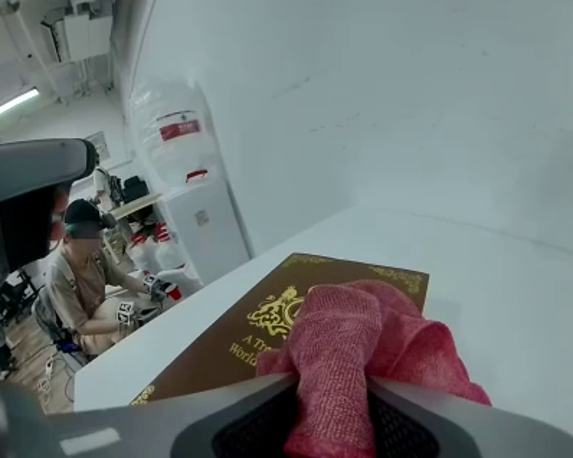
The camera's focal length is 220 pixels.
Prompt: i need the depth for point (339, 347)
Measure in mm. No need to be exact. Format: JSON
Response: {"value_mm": 83}

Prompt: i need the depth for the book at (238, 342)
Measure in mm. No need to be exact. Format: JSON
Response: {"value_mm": 151}

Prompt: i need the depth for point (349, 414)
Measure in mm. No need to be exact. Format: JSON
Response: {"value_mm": 60}

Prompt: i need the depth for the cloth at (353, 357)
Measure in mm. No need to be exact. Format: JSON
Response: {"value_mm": 79}

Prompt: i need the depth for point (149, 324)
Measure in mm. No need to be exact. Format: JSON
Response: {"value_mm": 262}

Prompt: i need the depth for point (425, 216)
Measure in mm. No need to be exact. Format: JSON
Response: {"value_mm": 367}

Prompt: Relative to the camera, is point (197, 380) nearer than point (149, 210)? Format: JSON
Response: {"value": true}

